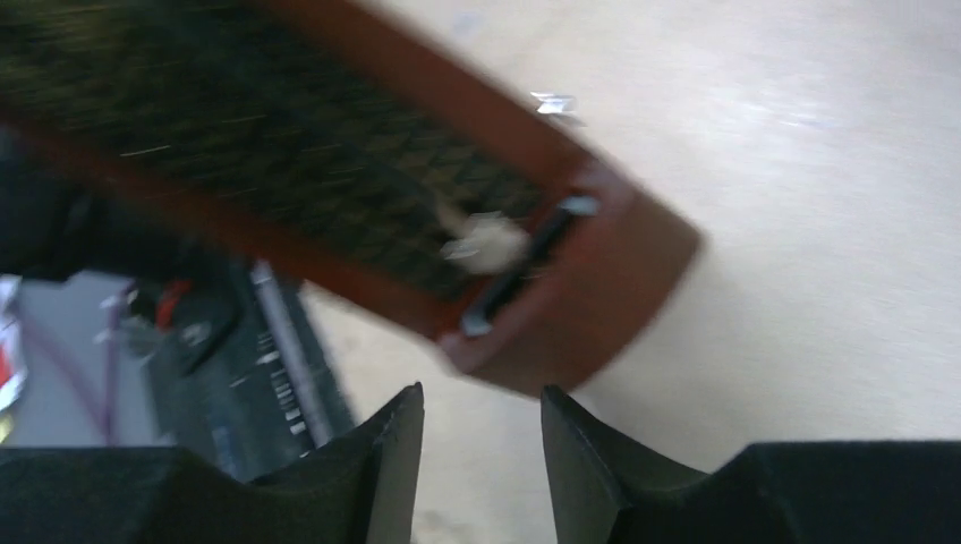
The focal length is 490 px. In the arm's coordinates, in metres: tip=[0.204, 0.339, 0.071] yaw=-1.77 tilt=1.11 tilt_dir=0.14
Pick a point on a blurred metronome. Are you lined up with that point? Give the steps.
Blurred metronome: pixel (567, 306)
Spot straight below the gripper: (569, 403)
Offset right in the picture ≈ 0.024 m
Offset up in the picture ≈ 0.027 m
Picture right, in the arm's axes = (cos(yaw), sin(yaw)) = (cos(-1.77), sin(-1.77)) = (-0.198, -0.980)
Picture up, in the arm's axes = (-sin(yaw), cos(yaw)) = (0.980, -0.198)
Move = offset right · picture right + offset up · picture up = 0.024 · (-0.198, -0.980) + 0.027 · (0.980, -0.198) = (0.022, -0.029) m
Goal = tip + move = (0.204, 0.339) + (0.022, -0.029) = (0.226, 0.310) m
Distance to move = √(0.022² + (-0.029)²) = 0.036 m
Lined up (within 0.02 m)? 0.036 ≥ 0.02, so no
